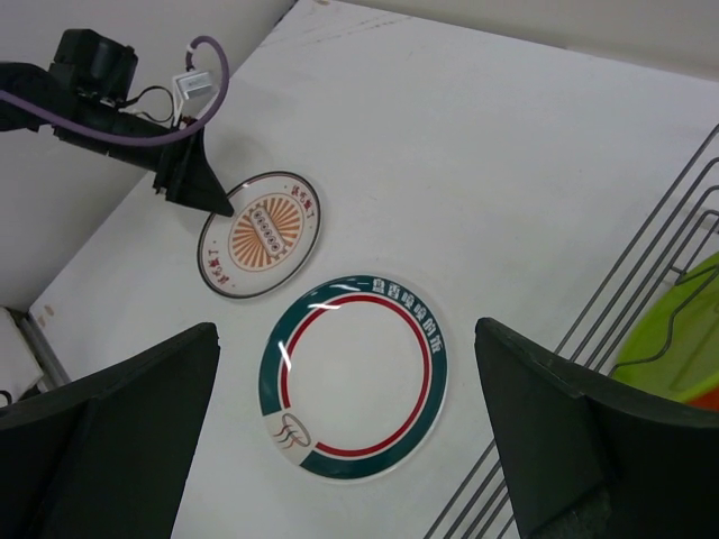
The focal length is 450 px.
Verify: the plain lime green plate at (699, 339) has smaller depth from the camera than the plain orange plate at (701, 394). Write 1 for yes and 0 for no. 0
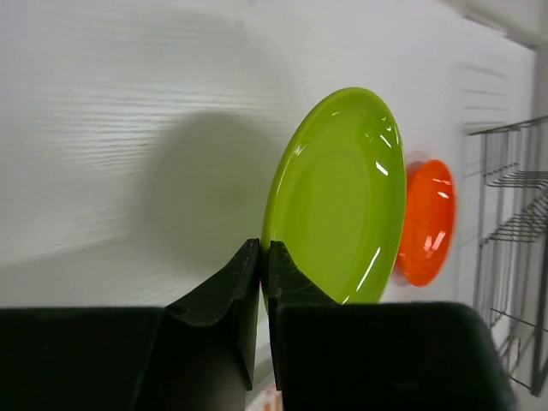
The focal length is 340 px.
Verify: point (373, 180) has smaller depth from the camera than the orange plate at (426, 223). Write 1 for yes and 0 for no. 1
